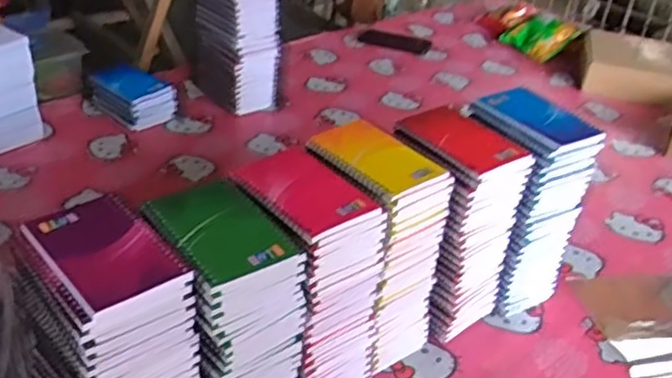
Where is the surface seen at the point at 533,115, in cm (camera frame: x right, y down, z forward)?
(22.8, -8.5, 80.2)

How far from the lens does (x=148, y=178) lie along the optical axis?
1.108 meters

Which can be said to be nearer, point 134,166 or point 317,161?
point 317,161

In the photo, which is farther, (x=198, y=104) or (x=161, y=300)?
(x=198, y=104)

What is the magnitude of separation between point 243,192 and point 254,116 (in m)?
0.715

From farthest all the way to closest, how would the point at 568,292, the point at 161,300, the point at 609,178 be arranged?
the point at 609,178 → the point at 568,292 → the point at 161,300

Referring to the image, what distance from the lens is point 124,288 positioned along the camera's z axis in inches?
19.78

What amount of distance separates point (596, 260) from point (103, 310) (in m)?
0.739

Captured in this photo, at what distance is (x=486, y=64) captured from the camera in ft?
5.276

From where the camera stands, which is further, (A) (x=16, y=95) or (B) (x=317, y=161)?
(A) (x=16, y=95)

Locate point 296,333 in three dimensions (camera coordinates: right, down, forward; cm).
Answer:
(-3.6, 13.2, 63.6)

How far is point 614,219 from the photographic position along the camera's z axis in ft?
3.655

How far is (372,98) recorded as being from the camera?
1.415m

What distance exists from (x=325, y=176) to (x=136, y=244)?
20.2 centimetres

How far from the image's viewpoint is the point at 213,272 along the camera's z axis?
0.548 metres

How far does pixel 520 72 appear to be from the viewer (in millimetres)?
1541

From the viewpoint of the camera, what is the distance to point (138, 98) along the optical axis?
1.201 m

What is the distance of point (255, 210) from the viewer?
24.46 inches

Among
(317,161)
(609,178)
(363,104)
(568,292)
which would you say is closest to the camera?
(317,161)

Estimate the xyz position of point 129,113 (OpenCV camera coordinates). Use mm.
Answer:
(-358, -130, 1202)

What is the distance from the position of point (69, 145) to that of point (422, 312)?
0.697 m

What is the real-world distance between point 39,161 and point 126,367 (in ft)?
2.273

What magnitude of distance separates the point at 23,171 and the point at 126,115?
0.199 metres
